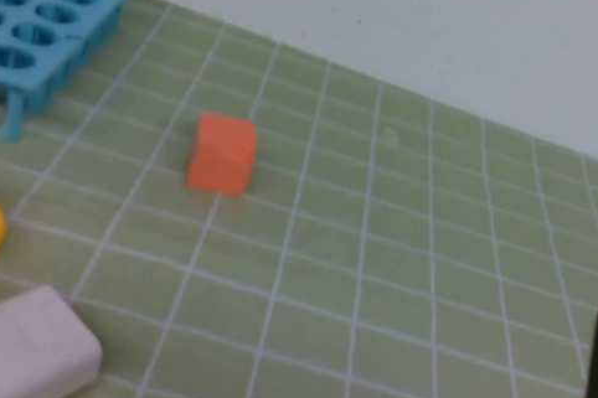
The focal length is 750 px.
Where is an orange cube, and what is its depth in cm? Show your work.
Location: (223, 153)
Edge pixels: (215, 192), (230, 118)
Size in pixels = √((230 − 215)² + (192 − 118)²) = 76 px
Real size ≈ 4.9 cm
Distance from the camera = focal length × real size ÷ size in pixels = 750 × 4.9 ÷ 76 = 48.4 cm
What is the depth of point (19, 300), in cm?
33.2
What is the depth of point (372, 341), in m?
0.426
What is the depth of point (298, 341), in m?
0.407
